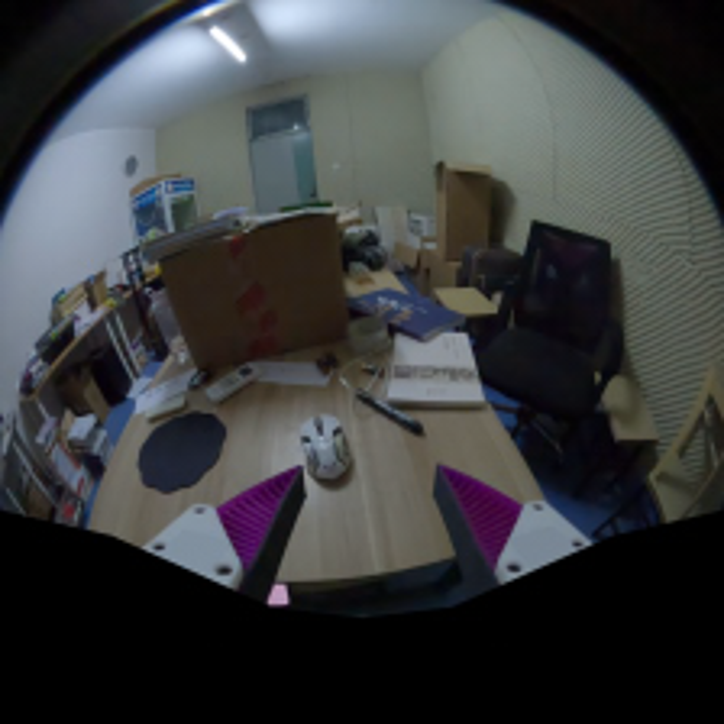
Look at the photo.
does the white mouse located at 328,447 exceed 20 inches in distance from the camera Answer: no
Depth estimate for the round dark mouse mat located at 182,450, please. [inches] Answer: 17.1 inches
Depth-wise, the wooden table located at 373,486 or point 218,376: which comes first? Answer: the wooden table located at 373,486
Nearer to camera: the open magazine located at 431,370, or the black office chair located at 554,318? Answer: the open magazine
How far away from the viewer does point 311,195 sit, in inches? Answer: 129.4 inches
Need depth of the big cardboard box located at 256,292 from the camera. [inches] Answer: 23.0 inches
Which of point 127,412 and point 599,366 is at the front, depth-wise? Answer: point 599,366
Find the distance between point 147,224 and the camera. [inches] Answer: 95.1 inches
